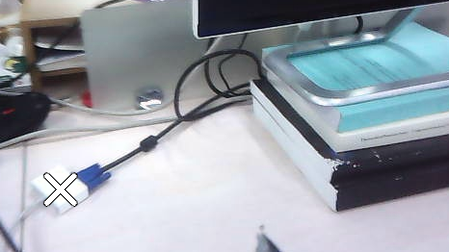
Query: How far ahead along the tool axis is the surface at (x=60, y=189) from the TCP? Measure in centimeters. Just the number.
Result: 30.0
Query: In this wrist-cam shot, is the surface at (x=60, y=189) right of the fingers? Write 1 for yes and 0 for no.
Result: 0
